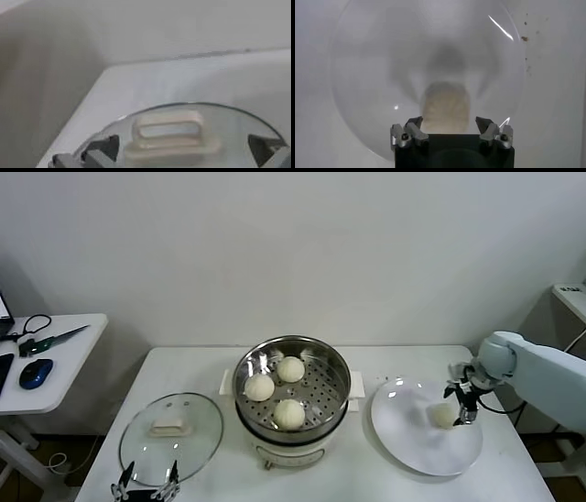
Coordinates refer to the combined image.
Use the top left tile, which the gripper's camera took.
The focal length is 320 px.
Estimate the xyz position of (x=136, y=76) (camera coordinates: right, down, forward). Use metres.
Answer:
(-0.017, -0.015, 0.666)

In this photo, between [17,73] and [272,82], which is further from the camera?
[17,73]

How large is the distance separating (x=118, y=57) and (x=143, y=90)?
16.3cm

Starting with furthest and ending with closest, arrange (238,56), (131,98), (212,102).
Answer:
(238,56) → (131,98) → (212,102)

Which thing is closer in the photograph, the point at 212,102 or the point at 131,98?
the point at 212,102

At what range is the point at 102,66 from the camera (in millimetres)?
760

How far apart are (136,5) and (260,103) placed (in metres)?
0.337

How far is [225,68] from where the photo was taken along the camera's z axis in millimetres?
631

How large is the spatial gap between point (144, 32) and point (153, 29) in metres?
0.021

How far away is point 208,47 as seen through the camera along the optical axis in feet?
2.280

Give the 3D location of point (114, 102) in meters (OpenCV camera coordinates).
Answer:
(-0.053, 0.032, 0.581)

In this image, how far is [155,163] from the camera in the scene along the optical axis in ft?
1.282

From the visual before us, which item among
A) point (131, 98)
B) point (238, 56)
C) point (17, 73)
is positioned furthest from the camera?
point (17, 73)

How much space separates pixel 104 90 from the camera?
63.7cm

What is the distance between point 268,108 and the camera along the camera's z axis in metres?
0.474

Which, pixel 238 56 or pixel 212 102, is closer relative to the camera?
pixel 212 102

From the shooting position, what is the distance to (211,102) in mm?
522

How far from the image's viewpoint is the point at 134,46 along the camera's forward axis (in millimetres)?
725

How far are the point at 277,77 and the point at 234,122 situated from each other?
0.162 m

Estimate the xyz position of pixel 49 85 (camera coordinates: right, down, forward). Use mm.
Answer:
(-233, 1, 806)

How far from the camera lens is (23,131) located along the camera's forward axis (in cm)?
88.3

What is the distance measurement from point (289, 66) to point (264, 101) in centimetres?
13.8

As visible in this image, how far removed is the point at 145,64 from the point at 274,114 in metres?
0.333
